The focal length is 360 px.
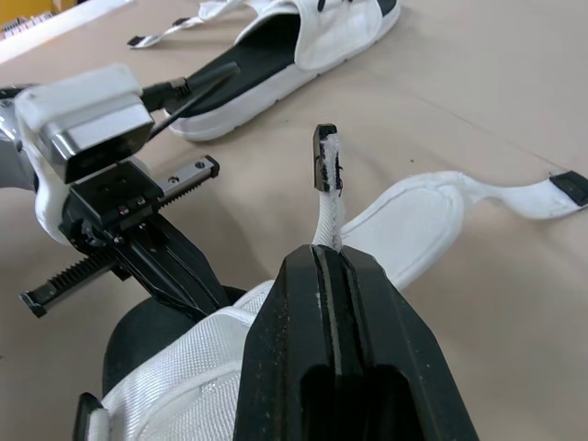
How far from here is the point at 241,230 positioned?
24.1cm

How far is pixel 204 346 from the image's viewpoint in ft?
0.429

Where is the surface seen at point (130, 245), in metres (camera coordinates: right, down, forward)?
(-0.086, 0.013, 0.184)

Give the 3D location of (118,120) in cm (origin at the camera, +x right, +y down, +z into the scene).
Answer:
(-7.4, -4.1, 14.8)

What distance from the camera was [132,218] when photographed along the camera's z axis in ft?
0.592

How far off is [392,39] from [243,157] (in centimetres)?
20.9

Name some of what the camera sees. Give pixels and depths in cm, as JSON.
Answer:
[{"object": "strap", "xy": [329, 208], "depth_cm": 9.4}]

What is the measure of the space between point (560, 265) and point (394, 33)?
0.288 m

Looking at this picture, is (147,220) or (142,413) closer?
(142,413)

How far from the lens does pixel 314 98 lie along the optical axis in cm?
32.2

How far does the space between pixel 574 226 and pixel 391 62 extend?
217 millimetres

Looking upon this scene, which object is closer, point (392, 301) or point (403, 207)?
point (392, 301)

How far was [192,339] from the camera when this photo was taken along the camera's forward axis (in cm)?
13.8

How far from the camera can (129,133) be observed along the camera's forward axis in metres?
0.153

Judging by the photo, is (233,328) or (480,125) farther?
(480,125)

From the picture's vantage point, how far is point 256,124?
1.021ft

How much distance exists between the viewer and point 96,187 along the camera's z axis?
7.00 inches

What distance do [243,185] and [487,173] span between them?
16.9cm
